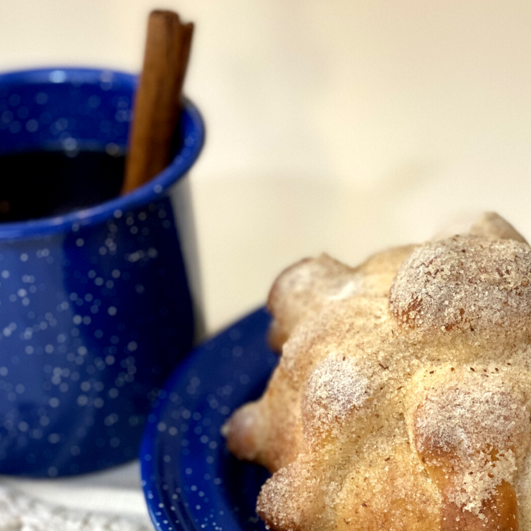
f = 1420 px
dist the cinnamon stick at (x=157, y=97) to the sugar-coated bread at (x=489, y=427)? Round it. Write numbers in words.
six inches

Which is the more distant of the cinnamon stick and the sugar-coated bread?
the cinnamon stick

